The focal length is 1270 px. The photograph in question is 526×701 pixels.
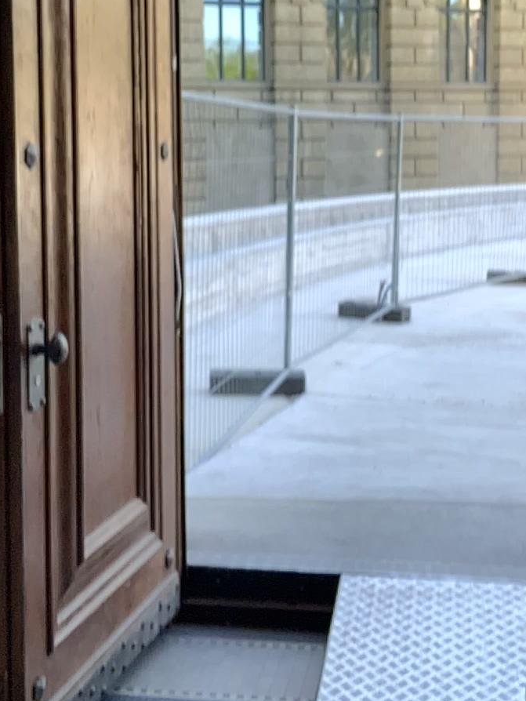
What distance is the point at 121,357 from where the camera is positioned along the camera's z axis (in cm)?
357

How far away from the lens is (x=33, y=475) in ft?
9.93

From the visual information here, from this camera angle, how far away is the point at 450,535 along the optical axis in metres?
4.53

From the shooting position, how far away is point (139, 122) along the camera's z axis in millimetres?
3488

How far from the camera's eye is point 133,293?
359 centimetres

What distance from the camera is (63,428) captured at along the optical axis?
3264mm

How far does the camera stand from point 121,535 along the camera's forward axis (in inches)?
141

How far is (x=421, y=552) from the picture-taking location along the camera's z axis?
4.40 m
